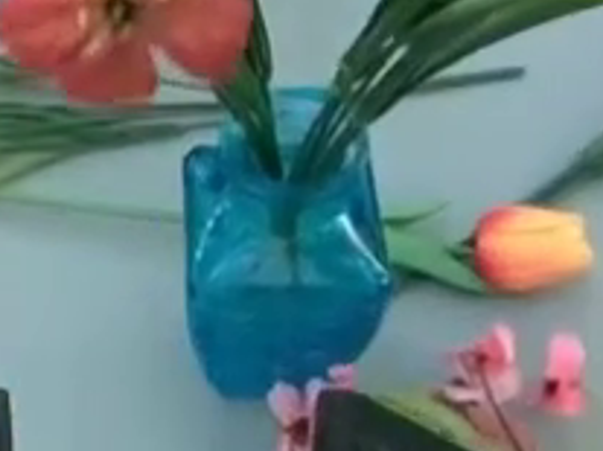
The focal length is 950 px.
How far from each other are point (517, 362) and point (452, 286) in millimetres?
42

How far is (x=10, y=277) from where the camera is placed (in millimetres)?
407

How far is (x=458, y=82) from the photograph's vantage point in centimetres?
51.2

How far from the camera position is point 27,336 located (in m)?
0.390

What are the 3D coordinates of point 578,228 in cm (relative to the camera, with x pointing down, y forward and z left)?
(0.2, 41.7, -10.7)

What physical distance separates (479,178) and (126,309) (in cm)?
17.9

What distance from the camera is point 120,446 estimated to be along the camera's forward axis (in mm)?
365

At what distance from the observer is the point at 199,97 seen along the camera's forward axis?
48.7 centimetres

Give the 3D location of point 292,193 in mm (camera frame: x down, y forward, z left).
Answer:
(-10, 302, 4)

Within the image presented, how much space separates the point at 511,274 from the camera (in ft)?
1.360

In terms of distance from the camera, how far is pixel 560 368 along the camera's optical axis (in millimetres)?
387

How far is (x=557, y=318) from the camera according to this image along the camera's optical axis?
0.428 m

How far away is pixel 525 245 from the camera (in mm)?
412

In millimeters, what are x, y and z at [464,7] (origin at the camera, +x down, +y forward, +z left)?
(-46, 215, -32)

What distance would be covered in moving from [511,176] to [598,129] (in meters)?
0.055
